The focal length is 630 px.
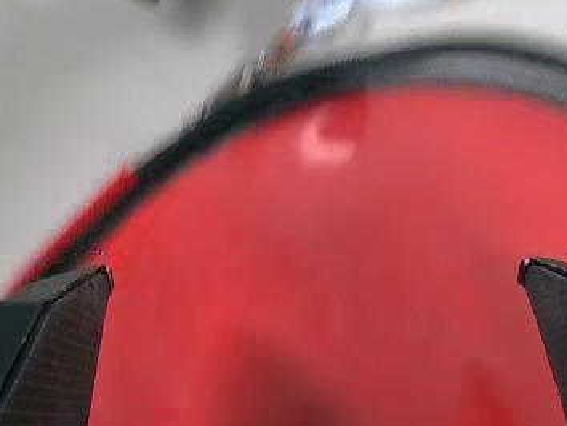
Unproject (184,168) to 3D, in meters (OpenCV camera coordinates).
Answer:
(-0.027, -0.012, 0.172)

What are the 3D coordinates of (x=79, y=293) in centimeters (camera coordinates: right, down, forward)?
(-2.8, 1.1, 8.6)

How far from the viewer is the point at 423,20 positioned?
206 mm

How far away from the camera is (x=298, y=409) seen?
0.434ft

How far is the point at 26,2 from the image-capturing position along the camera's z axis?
21.4 centimetres

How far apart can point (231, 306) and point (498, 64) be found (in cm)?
10.2

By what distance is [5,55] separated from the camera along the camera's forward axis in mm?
201

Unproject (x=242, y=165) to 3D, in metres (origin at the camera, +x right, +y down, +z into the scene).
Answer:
(-0.011, -0.013, 0.172)

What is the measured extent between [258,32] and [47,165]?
0.258ft

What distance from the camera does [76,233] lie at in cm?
16.3

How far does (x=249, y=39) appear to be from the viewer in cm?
20.2

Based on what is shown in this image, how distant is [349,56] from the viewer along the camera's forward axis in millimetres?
183

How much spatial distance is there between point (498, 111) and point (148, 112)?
0.10 meters

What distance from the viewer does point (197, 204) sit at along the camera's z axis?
0.546 ft

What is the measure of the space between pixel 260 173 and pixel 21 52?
0.09 meters

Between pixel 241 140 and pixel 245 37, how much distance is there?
1.73 inches

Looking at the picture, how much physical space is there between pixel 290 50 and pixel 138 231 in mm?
78

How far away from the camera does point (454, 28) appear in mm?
205
